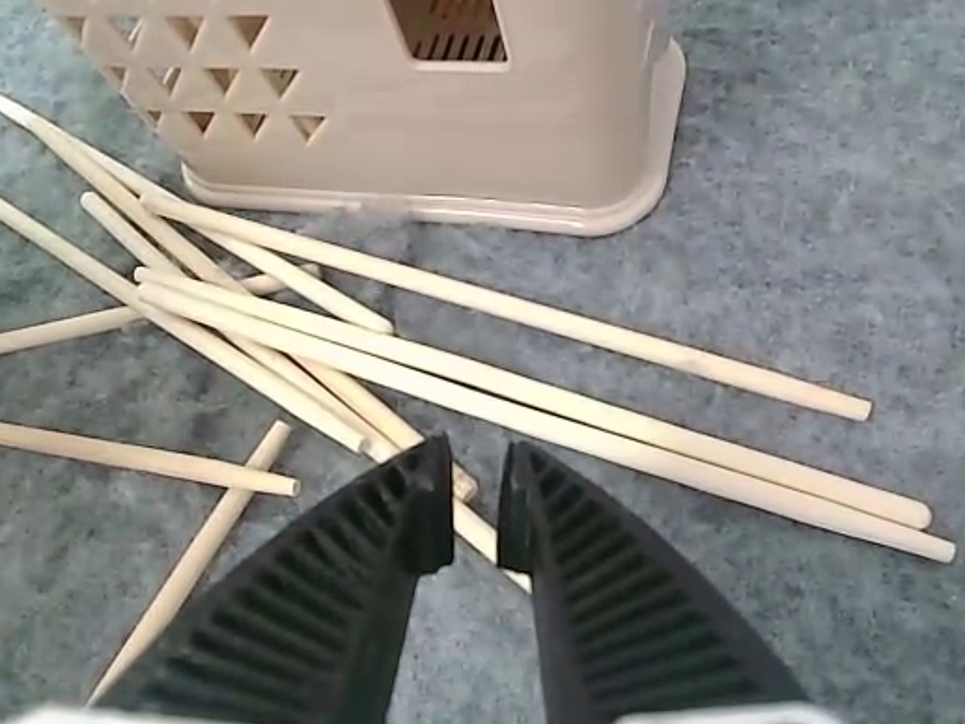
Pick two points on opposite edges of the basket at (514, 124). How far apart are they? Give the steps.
True size ≈ 15.0 cm
Opposite edges: (94, 56), (684, 56)
Apparent size = 684 - 94 = 590 px
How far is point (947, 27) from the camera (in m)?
0.225
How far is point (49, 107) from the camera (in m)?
0.283
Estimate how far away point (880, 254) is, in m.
0.196
